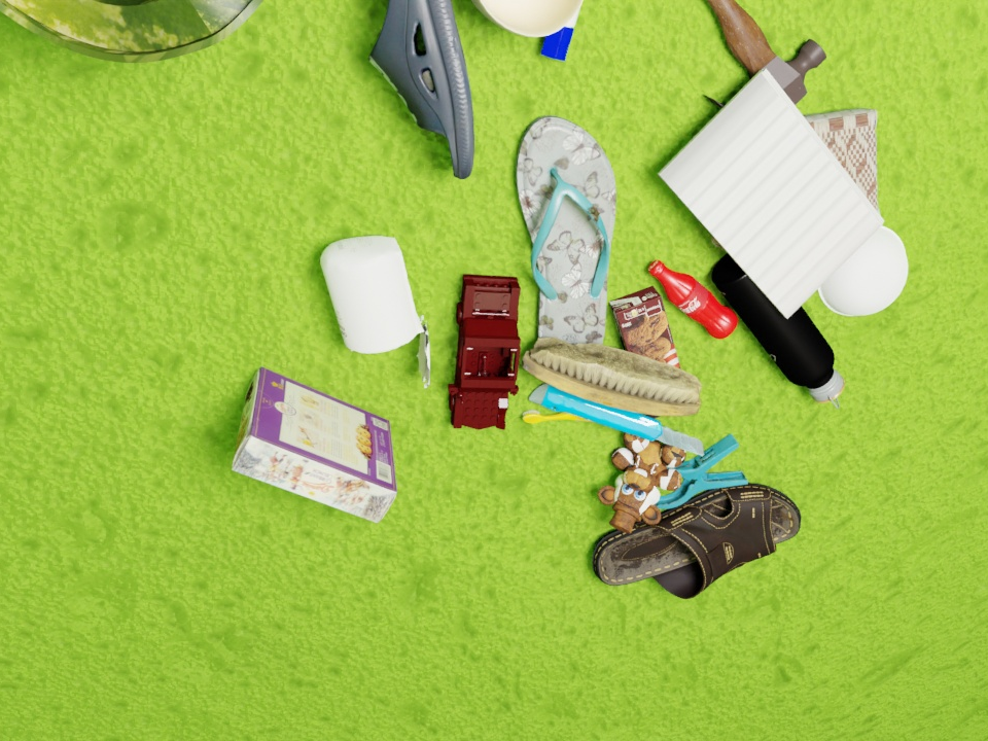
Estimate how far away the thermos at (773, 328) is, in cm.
105.2
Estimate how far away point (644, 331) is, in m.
1.019
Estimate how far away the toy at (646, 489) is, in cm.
107.9
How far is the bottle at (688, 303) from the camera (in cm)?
101.3
